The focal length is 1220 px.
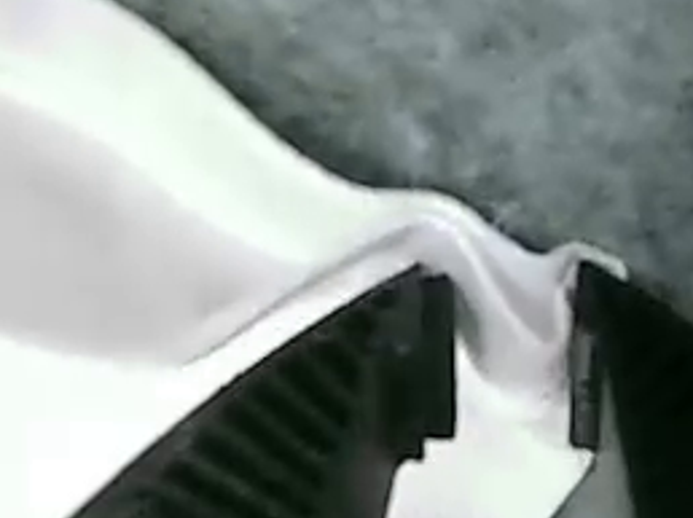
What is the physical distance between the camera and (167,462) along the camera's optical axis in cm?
10.3

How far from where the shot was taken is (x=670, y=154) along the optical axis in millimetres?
103

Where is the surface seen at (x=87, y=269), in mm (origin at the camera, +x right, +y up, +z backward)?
(-25, -1, -124)

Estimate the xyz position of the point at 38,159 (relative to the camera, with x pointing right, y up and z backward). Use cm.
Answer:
(-2.8, 0.9, -11.6)

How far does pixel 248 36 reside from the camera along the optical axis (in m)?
0.105

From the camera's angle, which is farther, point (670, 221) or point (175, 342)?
point (175, 342)

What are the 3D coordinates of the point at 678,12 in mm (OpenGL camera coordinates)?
(26, 19, -93)

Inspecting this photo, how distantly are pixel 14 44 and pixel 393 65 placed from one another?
3.2 centimetres

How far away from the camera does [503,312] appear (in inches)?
4.63

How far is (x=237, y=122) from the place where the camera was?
0.363 feet

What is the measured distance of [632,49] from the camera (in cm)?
9.6

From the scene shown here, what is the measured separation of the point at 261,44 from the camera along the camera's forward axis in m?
0.105

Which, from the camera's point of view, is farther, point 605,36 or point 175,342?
point 175,342

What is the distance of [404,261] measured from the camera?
118 millimetres

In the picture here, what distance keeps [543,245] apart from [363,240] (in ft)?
0.055

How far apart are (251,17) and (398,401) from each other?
0.125ft

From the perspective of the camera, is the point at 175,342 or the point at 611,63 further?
the point at 175,342

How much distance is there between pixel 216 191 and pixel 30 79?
19mm

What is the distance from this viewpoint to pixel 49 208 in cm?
12.0

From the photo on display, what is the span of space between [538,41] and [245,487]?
42 mm

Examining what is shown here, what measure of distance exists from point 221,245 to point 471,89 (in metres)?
0.030
